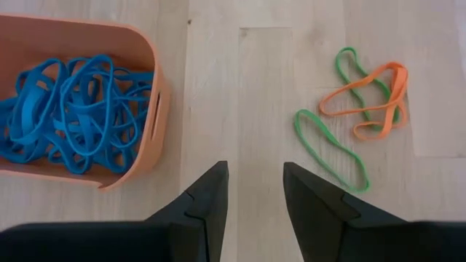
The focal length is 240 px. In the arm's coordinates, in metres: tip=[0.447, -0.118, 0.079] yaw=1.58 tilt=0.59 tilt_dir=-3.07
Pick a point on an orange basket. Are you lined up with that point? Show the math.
Orange basket: pixel (38, 39)
Where the gripper would land: (250, 178)
Offset right in the image ≈ -0.155 m
Offset up in the image ≈ 0.096 m
Image right, in the arm's axes = (cos(yaw), sin(yaw)) = (cos(1.58), sin(1.58)) = (-0.009, 1.000)
Image up, in the arm's axes = (-sin(yaw), cos(yaw)) = (-1.000, -0.009)
Move = offset right * image right + offset up * image up = -0.155 * (-0.009, 1.000) + 0.096 * (-1.000, -0.009) = (-0.095, -0.156) m
Goal = tip + move = (0.447, -0.118) + (-0.095, -0.156) = (0.352, -0.274) m
Length of the move = sqrt((-0.095)^2 + (-0.156)^2) = 0.183 m
Lined up (within 0.02 m)? 0.183 >= 0.02, so no
